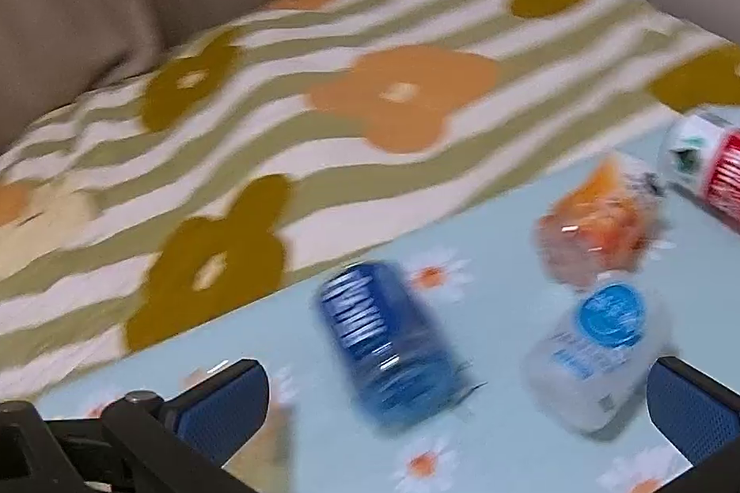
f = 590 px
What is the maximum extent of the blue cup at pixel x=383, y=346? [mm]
103 mm.

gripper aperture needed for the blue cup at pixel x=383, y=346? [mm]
56 mm.

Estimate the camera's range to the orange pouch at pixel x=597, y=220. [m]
0.355 m.

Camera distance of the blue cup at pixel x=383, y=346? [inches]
12.4 in.

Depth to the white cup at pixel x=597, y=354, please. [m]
0.290 m.

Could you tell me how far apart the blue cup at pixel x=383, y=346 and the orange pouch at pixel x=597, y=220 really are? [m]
0.149 m.

